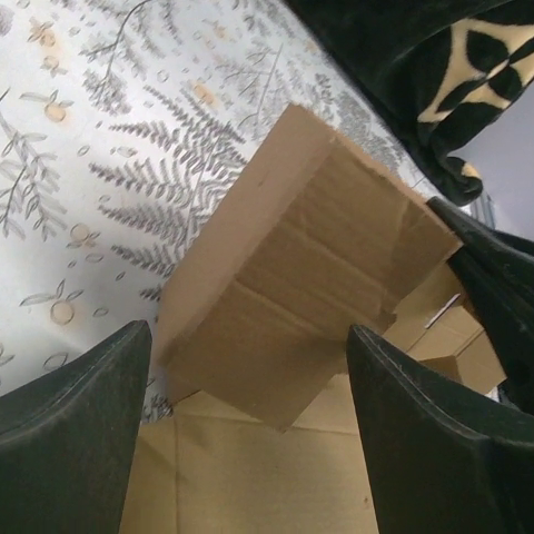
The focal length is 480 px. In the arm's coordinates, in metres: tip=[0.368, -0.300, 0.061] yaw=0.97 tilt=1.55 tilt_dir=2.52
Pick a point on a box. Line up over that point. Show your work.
Box: at (323, 239)
Spot straight below the gripper: (243, 336)
Error right in the picture ~ 0.001 m
Error up in the picture ~ 0.019 m
Picture right, in the arm's axes = (cos(yaw), sin(yaw)) = (cos(0.97), sin(0.97)) = (0.565, 0.825)
Picture up, in the arm's axes = (-sin(yaw), cos(yaw)) = (-0.825, 0.565)
Move = error right * picture right + error up * picture up = 0.001 * (0.565, 0.825) + 0.019 * (-0.825, 0.565) = (-0.015, 0.012) m
Goal = tip + move = (0.368, -0.300) + (-0.015, 0.012) = (0.353, -0.288) m
Distance to move = sqrt((-0.015)**2 + 0.012**2) = 0.019 m
Lined up before moving (within 0.02 m)? 0.019 < 0.02, so yes
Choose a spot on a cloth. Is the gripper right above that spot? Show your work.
Cloth: at (25, 136)
Spot straight below the gripper: (243, 336)
Error right in the picture ~ -0.077 m
Error up in the picture ~ 0.075 m
Picture right, in the arm's axes = (cos(yaw), sin(yaw)) = (cos(0.97), sin(0.97)) = (0.565, 0.825)
Picture up, in the arm's axes = (-sin(yaw), cos(yaw)) = (-0.825, 0.565)
Move = error right * picture right + error up * picture up = -0.077 * (0.565, 0.825) + 0.075 * (-0.825, 0.565) = (-0.105, -0.021) m
Goal = tip + move = (0.368, -0.300) + (-0.105, -0.021) = (0.263, -0.321) m
Distance to move = sqrt((-0.105)**2 + (-0.021)**2) = 0.107 m
Lined up (within 0.02 m)? 0.107 >= 0.02, so no
